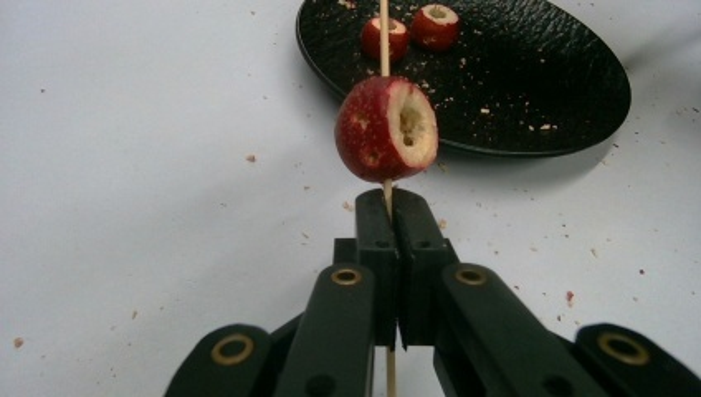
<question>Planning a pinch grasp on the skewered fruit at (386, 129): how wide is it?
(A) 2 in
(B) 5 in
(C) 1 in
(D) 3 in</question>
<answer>C</answer>
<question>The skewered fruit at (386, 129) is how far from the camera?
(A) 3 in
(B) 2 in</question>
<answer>A</answer>
